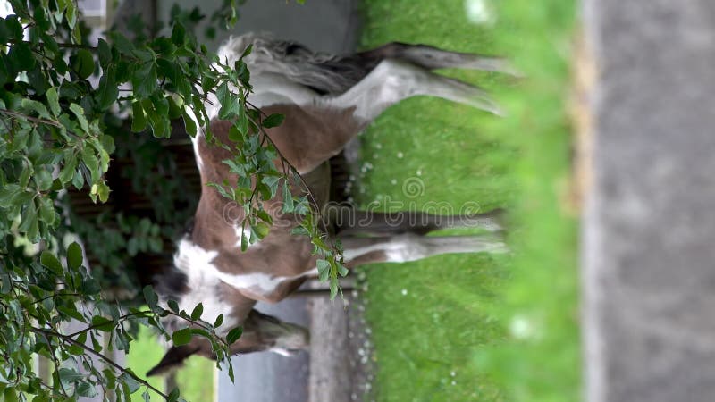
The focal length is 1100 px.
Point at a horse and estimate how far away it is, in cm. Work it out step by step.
Location: (308, 149)
Edge pixels: (153, 374), (424, 45)
Apparent size = sqrt((424 - 153)^2 + (374 - 45)^2) = 426 px
Actual size: about 130.0 cm
Distance from the camera = focal length * actual size / apparent size = 1100 * 130.0 / 426 = 335.7 cm
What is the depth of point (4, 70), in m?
2.474
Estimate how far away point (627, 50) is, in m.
1.741
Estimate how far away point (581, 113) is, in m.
1.784
